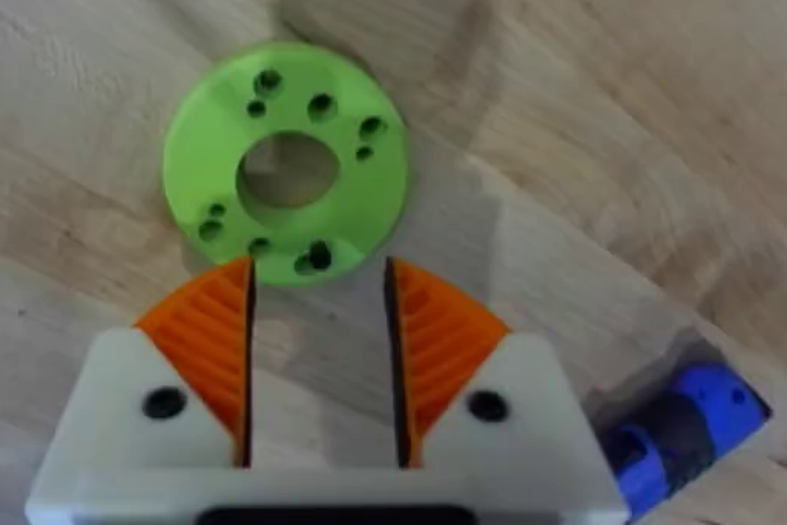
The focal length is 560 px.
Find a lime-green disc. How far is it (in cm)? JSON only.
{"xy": [287, 89], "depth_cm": 18.1}
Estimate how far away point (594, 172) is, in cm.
22.8
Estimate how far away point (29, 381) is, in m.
0.26
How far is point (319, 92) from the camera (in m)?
0.18
